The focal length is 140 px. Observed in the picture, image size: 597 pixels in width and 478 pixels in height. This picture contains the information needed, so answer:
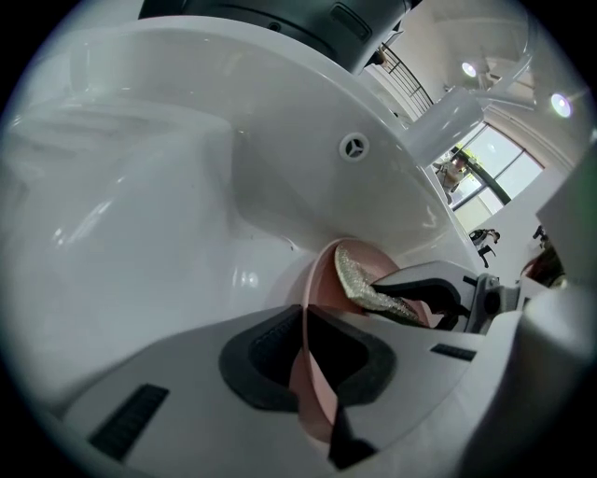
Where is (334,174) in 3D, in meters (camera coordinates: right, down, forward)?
(0.033, -0.060, 0.127)

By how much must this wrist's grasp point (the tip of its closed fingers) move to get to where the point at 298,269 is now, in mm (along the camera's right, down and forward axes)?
(-11, -16, 50)

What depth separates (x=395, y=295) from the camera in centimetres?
13.3

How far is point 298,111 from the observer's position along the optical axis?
85 millimetres

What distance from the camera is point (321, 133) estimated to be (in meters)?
0.099

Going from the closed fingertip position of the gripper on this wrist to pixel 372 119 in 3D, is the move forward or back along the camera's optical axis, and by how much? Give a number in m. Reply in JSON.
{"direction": "back", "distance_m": 0.019}

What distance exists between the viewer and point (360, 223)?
17.4cm

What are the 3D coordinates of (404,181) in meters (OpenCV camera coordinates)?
(0.120, -0.064, 0.135)

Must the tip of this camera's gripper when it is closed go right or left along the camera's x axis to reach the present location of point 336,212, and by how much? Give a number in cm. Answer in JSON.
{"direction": "right", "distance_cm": 3.4}

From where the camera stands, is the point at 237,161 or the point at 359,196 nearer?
the point at 237,161

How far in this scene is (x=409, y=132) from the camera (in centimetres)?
12.4

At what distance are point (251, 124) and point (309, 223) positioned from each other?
0.114 metres

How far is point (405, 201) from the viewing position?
154 millimetres

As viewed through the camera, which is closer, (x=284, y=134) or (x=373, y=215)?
(x=284, y=134)

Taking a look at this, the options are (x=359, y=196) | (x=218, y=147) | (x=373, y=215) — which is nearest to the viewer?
(x=218, y=147)

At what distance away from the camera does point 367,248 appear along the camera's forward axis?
0.611 ft

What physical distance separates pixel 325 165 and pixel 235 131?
8.1 cm

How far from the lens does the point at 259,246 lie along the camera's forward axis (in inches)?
5.62

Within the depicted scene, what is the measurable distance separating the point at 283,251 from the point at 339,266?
0.212ft

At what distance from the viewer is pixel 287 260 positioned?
6.14 inches

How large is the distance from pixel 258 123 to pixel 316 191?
8.1 cm

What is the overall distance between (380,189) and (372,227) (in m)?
0.059

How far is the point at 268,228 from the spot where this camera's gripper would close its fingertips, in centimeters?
8.6

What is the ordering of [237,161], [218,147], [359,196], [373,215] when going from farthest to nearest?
[373,215] > [359,196] > [237,161] > [218,147]

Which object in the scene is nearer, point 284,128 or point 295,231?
point 284,128

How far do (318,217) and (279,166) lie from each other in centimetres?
7.1

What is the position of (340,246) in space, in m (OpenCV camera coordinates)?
(0.047, 0.011, 0.163)
